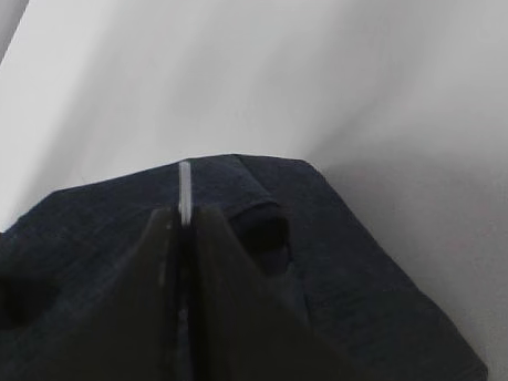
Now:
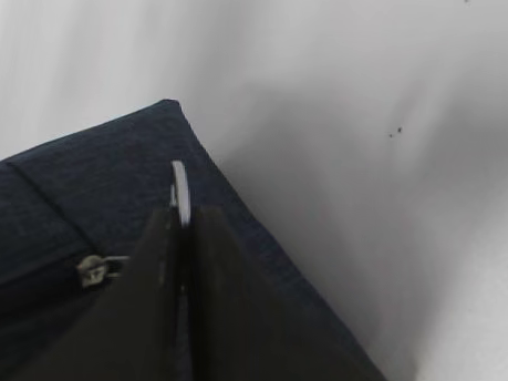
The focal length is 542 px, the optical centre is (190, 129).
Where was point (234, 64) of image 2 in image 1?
[373, 112]
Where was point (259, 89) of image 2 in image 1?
[398, 137]
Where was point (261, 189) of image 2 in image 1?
[389, 224]
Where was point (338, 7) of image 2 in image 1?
[490, 83]
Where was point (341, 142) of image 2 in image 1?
[478, 196]
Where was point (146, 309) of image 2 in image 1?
on the gripper
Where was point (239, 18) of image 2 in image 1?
[385, 73]
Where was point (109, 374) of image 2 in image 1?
on the gripper
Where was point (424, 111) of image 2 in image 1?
out of view
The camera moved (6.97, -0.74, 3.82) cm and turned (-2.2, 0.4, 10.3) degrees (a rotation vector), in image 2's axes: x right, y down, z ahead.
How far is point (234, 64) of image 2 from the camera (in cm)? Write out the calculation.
In image 1: (373, 112)
Lens distortion: small
Corrected for the turn = (373, 112) rotated by (2.2, -0.4, -10.3) degrees = (362, 59)
Parallax in x = 362 - 234 = 128 px
Pixels from centre = 362 - 190 = 172 px
Depth = (focal length * move right - pixels from centre * move ahead) / parallax = (542 * 6.97 - 172 * 3.82) / 128 = (3777.74 - 657.04) / 128 = 3120.7 / 128 = 24.4 cm
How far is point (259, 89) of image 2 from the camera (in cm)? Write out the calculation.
In image 1: (398, 137)
Lens distortion: small
Corrected for the turn = (398, 137) rotated by (2.2, -0.4, -10.3) degrees = (390, 79)
Parallax in x = 390 - 259 = 131 px
Pixels from centre = 390 - 190 = 200 px
Depth = (focal length * move right - pixels from centre * move ahead) / parallax = (542 * 6.97 - 200 * 3.82) / 131 = (3777.74 - 764) / 131 = 3013.74 / 131 = 23.0 cm
